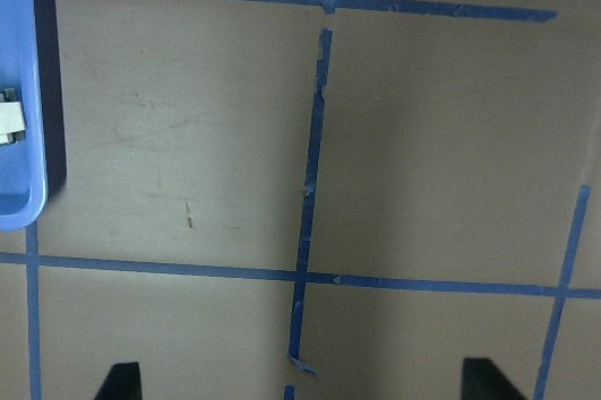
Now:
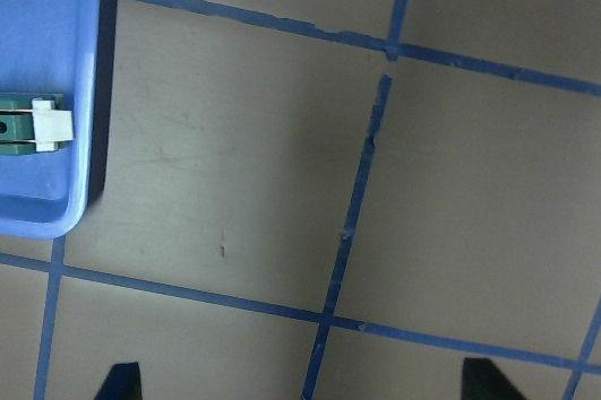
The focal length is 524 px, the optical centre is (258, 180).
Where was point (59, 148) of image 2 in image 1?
[15, 140]
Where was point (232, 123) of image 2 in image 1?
[182, 96]
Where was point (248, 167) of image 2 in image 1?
[204, 137]
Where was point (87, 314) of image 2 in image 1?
[69, 301]
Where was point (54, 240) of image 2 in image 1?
[25, 231]
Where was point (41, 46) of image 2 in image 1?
out of view
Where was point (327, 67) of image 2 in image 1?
[266, 28]
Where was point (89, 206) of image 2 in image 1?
[54, 193]
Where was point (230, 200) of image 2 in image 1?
[191, 172]
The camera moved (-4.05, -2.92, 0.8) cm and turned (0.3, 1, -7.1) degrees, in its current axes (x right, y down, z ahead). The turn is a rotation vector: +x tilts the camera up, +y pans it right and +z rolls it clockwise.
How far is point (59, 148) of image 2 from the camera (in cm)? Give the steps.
Match in image 1: (15, 140)
Lens distortion: small
Corrected for the turn = (15, 140) rotated by (-0.3, -1, 7.1) degrees = (11, 112)
Shift in x = 11 - 59 = -48 px
Pixels from centre = 11 - 258 = -247 px
Depth = (focal length * move right - pixels from centre * move ahead) / shift = (524 * (-4.05) - (-247) * 0.8) / (-48) = (-2122.2 - (-197.6)) / (-48) = -1924.6 / (-48) = 40.1 cm
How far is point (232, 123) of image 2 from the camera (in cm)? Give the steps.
Match in image 1: (182, 96)
Lens distortion: small
Corrected for the turn = (182, 96) rotated by (-0.3, -1, 7.1) degrees = (184, 89)
Shift in x = 184 - 232 = -48 px
Pixels from centre = 184 - 258 = -74 px
Depth = (focal length * move right - pixels from centre * move ahead) / shift = (524 * (-4.05) - (-74) * 0.8) / (-48) = (-2122.2 - (-59.2)) / (-48) = -2063 / (-48) = 43.0 cm
